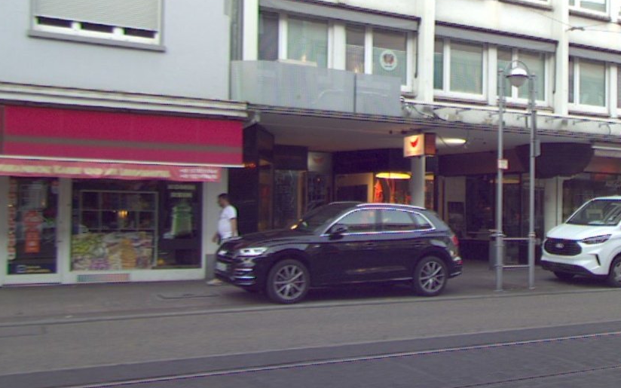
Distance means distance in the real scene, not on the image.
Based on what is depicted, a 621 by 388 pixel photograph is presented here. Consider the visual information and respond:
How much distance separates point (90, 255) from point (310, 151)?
30.7ft

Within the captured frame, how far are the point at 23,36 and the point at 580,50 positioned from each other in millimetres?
14323

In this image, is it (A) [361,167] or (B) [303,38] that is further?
(A) [361,167]

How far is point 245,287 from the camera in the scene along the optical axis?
45.6 feet

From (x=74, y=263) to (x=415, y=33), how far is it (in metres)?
9.37

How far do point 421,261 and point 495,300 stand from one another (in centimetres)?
186

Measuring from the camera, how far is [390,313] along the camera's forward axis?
10.7 meters

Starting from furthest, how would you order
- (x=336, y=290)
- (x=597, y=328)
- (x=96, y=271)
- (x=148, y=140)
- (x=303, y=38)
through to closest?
(x=303, y=38) → (x=96, y=271) → (x=148, y=140) → (x=336, y=290) → (x=597, y=328)

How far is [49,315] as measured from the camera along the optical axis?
11.0 m

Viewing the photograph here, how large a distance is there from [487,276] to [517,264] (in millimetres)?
2749

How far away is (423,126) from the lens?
1778cm

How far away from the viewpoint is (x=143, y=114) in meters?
14.3

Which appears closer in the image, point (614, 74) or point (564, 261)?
point (564, 261)

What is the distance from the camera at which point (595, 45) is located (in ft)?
68.0

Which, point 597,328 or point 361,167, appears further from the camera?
point 361,167

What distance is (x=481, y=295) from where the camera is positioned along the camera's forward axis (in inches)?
510

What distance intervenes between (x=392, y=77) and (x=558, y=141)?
5.31 meters

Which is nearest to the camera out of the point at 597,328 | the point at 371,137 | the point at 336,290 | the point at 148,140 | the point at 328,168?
the point at 597,328

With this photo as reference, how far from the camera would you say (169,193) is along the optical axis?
52.3 feet

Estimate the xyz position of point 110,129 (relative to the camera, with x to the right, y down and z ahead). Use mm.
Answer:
(-3528, -1103, 14039)

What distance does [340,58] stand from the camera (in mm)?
17984

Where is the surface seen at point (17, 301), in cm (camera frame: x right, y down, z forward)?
(-443, 160, 1223)

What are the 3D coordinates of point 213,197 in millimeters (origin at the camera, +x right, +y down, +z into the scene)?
(-1982, 64, 16213)
